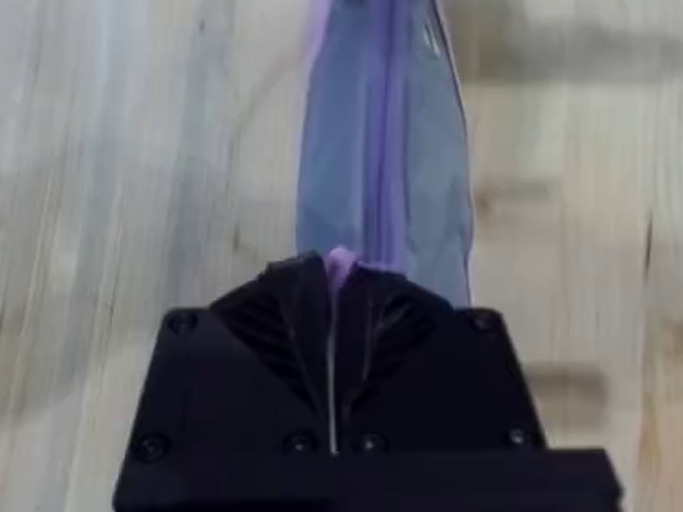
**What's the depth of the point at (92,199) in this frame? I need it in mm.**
The camera is 327 mm from the point at (92,199).

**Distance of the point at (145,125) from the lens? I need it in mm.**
Roughly 328 mm.

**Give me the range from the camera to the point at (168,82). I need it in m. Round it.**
It's 0.33 m away.

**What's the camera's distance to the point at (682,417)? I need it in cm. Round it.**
It's roughly 30 cm from the lens.

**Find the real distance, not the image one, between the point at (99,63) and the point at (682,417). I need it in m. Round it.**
About 0.36 m apart.

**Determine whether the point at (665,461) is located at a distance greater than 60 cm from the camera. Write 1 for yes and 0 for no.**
0

